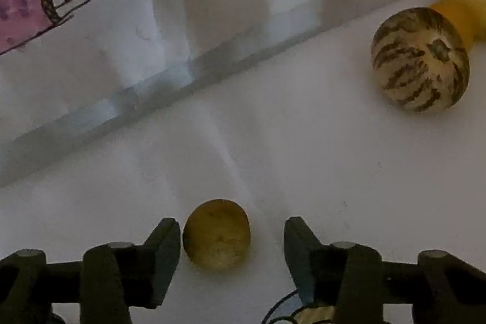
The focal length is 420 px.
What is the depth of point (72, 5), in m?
0.15
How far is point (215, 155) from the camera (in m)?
0.20
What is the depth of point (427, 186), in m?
0.17
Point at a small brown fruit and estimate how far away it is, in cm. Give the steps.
Position in the image: (216, 232)
Edges: (217, 199), (217, 272)
Size in the image = 272 - 199 = 73 px
Real size ~ 2.9 cm
Depth = focal length * real size / size in the image = 420 * 2.9 / 73 = 16.7 cm
